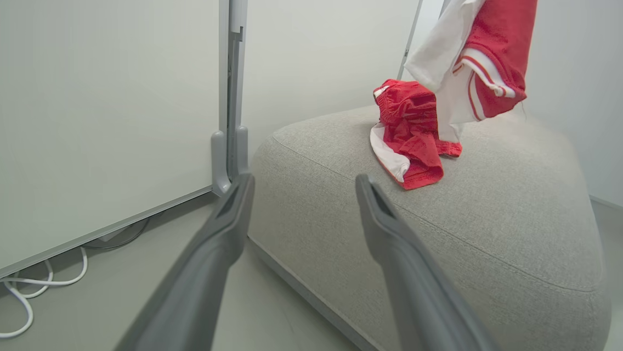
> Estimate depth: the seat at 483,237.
30.5 centimetres
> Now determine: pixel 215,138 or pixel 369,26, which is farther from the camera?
pixel 369,26
